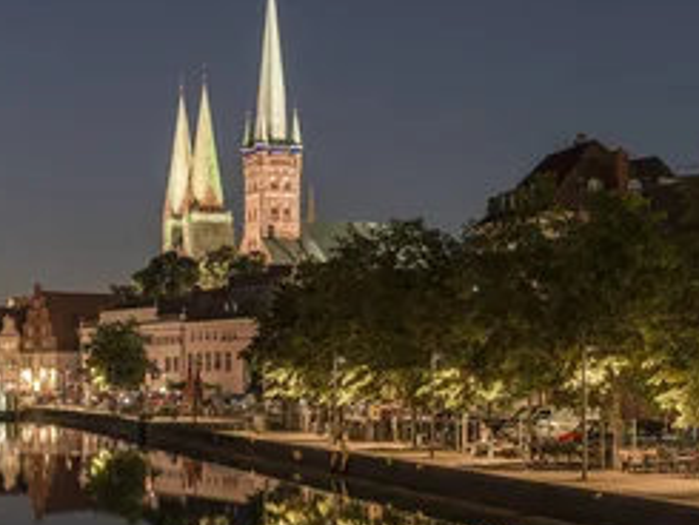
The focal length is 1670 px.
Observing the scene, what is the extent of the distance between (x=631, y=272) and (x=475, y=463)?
11.7 metres

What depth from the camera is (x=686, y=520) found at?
3955 cm

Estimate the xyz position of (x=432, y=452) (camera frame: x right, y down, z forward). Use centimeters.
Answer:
(344, 790, 6945)

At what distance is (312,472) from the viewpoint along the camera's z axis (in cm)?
7096

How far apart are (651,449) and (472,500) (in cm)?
790

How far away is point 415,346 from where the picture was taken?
71.2 meters

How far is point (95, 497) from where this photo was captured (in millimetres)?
62976

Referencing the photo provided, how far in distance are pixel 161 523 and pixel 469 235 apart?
27790 millimetres

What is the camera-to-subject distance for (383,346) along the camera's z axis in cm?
7432

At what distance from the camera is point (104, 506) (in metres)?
58.9

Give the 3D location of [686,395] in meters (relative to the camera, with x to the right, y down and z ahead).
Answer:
(9.48, 3.75, 47.41)

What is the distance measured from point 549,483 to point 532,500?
855mm

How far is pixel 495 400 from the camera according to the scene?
2474 inches

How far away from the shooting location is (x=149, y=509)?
57240 millimetres

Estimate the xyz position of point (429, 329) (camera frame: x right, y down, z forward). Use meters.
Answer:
(3.28, 2.77, 68.99)

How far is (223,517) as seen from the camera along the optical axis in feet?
175

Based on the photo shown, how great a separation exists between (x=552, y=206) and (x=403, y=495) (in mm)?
13110

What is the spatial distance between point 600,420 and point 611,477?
24.5ft
